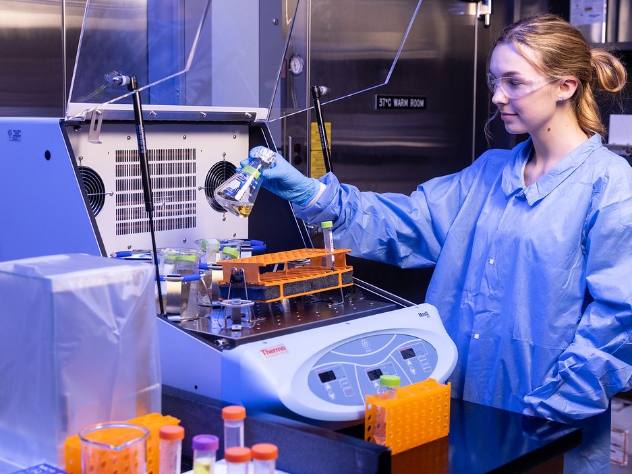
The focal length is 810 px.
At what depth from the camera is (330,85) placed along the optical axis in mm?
2273

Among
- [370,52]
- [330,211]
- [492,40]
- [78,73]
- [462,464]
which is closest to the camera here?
[462,464]

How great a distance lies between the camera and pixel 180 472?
4.17 ft

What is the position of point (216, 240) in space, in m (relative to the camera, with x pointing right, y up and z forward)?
(-0.23, -0.01, 1.89)

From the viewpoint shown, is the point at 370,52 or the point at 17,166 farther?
the point at 370,52

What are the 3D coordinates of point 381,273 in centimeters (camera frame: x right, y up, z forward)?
(28, -15, 344)

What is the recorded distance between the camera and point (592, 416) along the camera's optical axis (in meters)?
1.91

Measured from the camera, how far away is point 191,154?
193cm

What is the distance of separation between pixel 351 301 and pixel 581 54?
0.84 meters

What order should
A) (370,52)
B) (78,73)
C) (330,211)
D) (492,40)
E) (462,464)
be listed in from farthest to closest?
(492,40) → (370,52) → (330,211) → (78,73) → (462,464)

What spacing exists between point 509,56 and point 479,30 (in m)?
1.94

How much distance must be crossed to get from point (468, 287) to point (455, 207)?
24cm

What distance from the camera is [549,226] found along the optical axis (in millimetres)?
1890

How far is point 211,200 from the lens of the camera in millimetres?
1981

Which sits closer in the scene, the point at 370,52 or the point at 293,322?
the point at 293,322

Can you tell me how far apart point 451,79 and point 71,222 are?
94.5 inches

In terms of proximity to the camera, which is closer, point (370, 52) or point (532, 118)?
point (532, 118)

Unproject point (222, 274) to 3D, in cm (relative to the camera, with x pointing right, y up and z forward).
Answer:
(-20, -8, 173)

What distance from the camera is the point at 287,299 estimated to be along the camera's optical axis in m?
1.77

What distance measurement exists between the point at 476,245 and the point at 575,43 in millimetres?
543

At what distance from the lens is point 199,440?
3.82 ft

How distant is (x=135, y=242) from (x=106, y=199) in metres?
0.12

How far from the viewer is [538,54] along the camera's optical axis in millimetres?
1899
